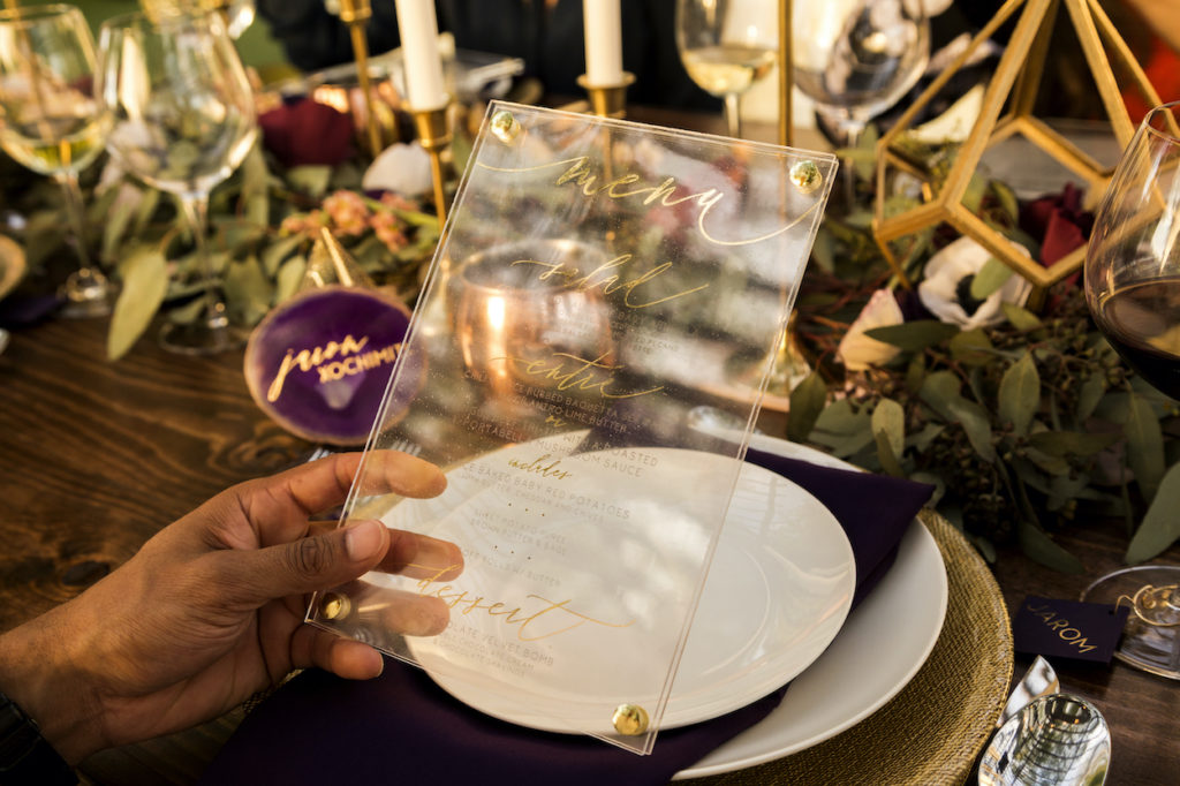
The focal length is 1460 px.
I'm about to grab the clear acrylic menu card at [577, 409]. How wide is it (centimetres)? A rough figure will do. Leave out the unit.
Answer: 14
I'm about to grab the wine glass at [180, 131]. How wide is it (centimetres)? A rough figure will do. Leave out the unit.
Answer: 10
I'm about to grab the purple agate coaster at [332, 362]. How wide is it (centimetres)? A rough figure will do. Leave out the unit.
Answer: 9
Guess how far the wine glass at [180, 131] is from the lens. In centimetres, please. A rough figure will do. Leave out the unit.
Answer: 95
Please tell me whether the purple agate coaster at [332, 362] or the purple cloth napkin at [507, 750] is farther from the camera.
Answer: purple agate coaster
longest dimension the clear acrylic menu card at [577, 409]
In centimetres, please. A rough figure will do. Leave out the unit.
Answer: 25
